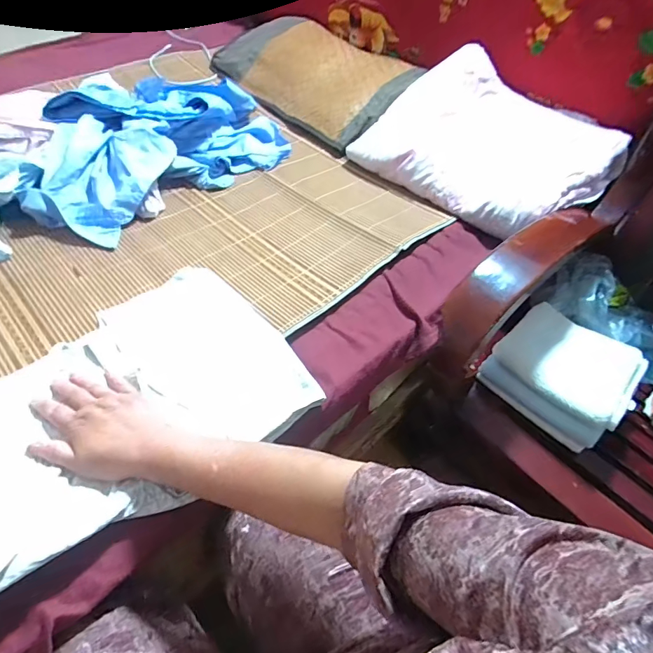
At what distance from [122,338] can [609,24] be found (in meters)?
1.011

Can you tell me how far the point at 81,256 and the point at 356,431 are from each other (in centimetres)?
53.2

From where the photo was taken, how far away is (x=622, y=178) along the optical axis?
829mm

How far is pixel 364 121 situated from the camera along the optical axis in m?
0.932

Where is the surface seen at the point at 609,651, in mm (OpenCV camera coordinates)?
(111, 128, 166)

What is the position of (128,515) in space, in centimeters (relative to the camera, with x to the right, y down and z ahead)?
(-19.4, 18.5, 41.3)

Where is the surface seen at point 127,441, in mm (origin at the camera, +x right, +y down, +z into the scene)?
(-200, 116, 424)

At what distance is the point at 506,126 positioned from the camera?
34.22 inches

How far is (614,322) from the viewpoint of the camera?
2.743 feet

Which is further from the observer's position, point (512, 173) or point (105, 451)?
point (512, 173)

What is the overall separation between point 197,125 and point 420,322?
63.6 centimetres

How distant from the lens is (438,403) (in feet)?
2.384

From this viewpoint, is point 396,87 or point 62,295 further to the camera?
point 396,87

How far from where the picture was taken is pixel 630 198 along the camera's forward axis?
2.753 ft

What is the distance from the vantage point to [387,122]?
899 millimetres

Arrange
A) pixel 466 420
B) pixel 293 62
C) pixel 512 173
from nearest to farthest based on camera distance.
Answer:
pixel 466 420 < pixel 512 173 < pixel 293 62

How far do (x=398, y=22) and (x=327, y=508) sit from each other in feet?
3.872

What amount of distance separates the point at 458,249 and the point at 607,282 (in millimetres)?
314

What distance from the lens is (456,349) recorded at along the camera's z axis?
57.1cm

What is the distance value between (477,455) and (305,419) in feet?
1.083

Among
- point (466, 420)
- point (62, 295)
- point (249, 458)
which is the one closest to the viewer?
point (249, 458)

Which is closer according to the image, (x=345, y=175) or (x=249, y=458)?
(x=249, y=458)

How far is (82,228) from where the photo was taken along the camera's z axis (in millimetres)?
727
